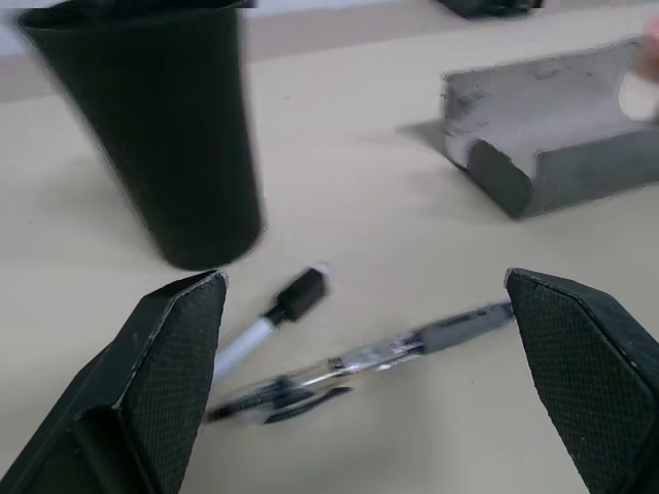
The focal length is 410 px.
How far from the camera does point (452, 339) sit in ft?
0.526

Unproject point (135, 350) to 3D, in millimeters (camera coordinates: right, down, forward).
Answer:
(-31, 16, 63)

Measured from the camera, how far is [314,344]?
0.555 feet

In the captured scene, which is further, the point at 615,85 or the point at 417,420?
the point at 615,85

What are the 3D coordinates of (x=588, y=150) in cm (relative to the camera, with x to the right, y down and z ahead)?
(13.6, -5.2, 21.3)

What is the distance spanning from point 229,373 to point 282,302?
0.037 meters

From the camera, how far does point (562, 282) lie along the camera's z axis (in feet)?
0.274

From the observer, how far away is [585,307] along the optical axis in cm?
7.3

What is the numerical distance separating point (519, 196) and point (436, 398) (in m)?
0.131

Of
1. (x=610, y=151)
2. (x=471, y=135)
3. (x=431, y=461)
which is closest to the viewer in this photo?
(x=431, y=461)

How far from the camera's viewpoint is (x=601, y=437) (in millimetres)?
67

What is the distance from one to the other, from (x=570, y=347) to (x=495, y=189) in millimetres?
181

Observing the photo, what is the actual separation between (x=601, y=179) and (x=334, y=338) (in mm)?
183

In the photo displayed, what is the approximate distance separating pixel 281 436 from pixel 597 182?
0.220 meters

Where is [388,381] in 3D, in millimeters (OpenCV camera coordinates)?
(21, 51, 153)

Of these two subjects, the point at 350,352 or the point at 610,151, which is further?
the point at 610,151

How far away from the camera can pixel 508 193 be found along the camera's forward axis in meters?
0.230

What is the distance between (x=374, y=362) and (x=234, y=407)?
0.055 meters

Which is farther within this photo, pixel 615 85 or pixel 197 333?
pixel 615 85

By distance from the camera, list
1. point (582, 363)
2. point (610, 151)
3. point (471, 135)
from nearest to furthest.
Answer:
point (582, 363) → point (610, 151) → point (471, 135)

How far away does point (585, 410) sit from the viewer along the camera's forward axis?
7.1 centimetres

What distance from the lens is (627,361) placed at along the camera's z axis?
61 millimetres

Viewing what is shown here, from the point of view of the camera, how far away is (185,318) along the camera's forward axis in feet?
0.252
